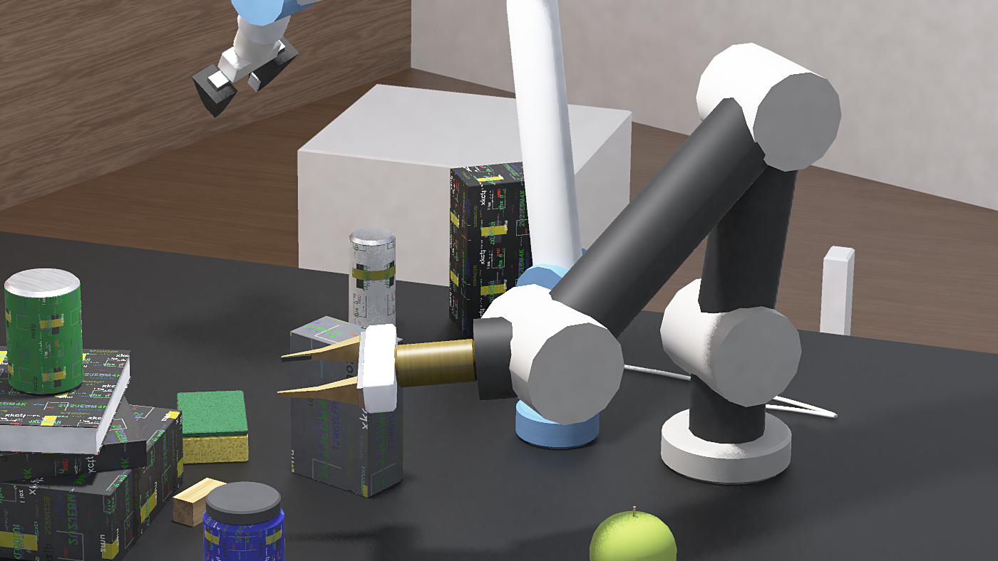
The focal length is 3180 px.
Q1. distance camera the can at 372,277
A1. 3.59 m

Q2. Compare the depth of the box at 485,238 and point 655,259. Which is farther?
A2. the box at 485,238

Q3. So how far away from us is the jar at 244,523 in this picture?
A3. 2.98 m

